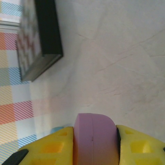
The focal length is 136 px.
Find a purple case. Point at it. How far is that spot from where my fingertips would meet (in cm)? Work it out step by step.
Where the fingertips would meet: pixel (95, 134), depth ≈ 9.3 cm
Purple case: pixel (95, 137), depth ≈ 6.7 cm
Ahead = object depth − fingertip depth = 6.7 − 9.3 = -2.6 cm
Right of the fingertips ≈ 0.0 cm
Down from the fingertips ≈ -0.8 cm
Distance = √(ahead² + right² + down²) = √((-2.6)² + 0.0² + (-0.8)²) = 2.7 cm
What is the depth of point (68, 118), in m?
0.29
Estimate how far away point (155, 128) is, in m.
0.13
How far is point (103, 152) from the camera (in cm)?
6.5
